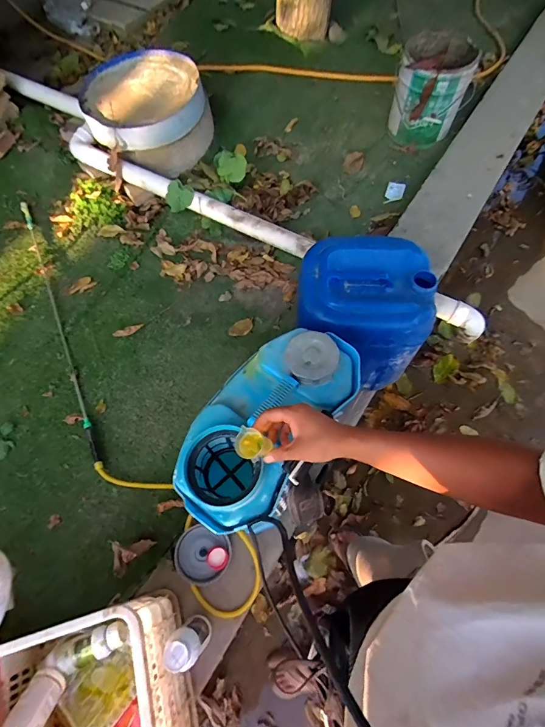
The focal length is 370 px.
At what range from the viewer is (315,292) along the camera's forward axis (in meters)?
0.807

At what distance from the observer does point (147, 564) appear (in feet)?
3.055

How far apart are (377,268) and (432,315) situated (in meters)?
0.164

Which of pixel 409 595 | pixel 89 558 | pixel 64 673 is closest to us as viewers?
pixel 409 595

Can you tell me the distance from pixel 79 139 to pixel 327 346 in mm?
1697

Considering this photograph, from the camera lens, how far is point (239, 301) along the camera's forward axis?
1.426 meters

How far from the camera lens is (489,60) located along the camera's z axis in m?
1.821

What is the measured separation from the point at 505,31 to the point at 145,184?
191.6cm

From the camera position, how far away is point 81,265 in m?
1.468

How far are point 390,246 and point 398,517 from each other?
39.19 inches

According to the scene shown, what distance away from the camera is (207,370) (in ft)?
4.049

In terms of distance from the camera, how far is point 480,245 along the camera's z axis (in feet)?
6.288

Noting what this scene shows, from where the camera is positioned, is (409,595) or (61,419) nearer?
(409,595)

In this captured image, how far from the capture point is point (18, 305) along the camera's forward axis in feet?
4.529

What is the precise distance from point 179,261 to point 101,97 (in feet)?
2.531

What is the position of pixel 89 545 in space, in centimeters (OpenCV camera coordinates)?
(-49.5, 49.2, 99.4)

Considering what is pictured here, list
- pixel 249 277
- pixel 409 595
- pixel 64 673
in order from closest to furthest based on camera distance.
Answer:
pixel 409 595 < pixel 64 673 < pixel 249 277

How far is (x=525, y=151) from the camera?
2.226 meters

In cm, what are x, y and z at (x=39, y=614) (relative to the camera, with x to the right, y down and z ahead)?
(-58.3, 62.9, 92.1)

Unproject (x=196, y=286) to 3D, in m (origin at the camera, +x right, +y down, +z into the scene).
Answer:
(-0.300, -0.302, 1.443)

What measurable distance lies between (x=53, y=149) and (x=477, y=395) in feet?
7.368

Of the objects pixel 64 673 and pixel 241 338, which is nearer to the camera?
pixel 64 673

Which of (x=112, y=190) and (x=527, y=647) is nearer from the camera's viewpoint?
(x=527, y=647)
